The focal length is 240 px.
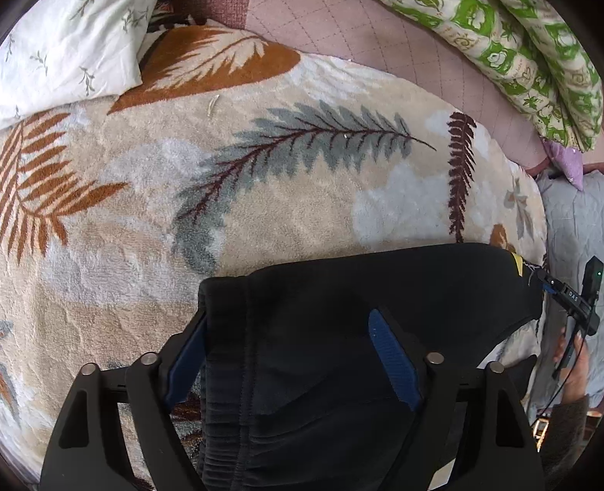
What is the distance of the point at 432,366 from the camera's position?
63 mm

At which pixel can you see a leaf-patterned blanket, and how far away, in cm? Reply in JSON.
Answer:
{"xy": [264, 194], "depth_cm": 14.1}

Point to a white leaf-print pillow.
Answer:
(61, 52)

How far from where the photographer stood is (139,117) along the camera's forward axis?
0.12 meters

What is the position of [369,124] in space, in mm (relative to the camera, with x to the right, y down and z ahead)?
(60, -106, 183)

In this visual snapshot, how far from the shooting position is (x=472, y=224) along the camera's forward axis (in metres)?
0.21

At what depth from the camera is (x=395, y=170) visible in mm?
181

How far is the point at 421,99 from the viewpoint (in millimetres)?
215

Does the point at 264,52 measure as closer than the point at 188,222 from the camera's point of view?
No

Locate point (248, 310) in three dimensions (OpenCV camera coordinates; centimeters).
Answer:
(-2.5, 3.0, 10.5)

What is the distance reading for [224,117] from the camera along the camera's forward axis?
0.462 feet

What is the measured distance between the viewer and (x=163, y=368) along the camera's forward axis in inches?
2.39

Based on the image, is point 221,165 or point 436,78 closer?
point 221,165

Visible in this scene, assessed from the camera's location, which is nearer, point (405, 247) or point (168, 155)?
point (168, 155)

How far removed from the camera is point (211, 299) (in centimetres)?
10.0

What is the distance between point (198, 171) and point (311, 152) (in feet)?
0.26

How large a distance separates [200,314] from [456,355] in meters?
0.19

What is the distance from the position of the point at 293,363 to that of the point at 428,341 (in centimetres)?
10.3

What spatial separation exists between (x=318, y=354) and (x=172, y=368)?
0.234 ft
